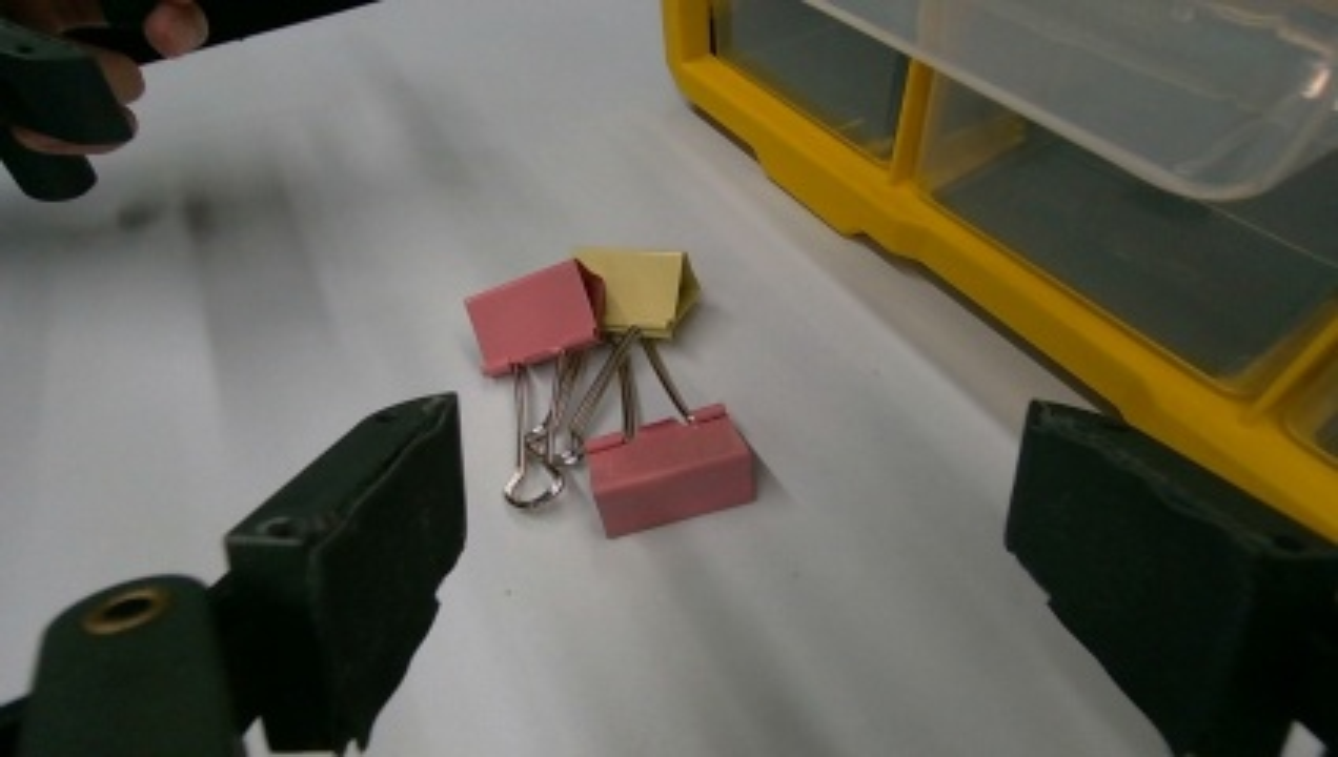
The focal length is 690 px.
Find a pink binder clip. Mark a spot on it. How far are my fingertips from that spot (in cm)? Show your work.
Where the fingertips would meet: at (721, 419), depth ≈ 11.2 cm
Pink binder clip: at (670, 468), depth ≈ 17.7 cm
Forward = object depth - fingertip depth = 17.7 - 11.2 = 6.5 cm
Right of the fingertips ≈ -0.8 cm
Down from the fingertips ≈ 1.7 cm
Straight-line distance = √(forward² + right² + down²) = √(6.5² + (-0.8)² + 1.7²) = 6.8 cm
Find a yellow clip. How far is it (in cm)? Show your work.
Location: (651, 291)
Opposite edges: (635, 322), (638, 249)
Size in the image = √((638 - 635)² + (322 - 249)²) = 73 px
Real size ≈ 2.4 cm
Distance = focal length · real size / size in the image = 690 · 2.4 / 73 = 22.7 cm
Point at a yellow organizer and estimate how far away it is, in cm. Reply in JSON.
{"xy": [1169, 291], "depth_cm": 16.8}
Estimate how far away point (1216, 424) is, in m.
0.16
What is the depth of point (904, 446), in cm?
19.6
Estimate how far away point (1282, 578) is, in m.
0.06
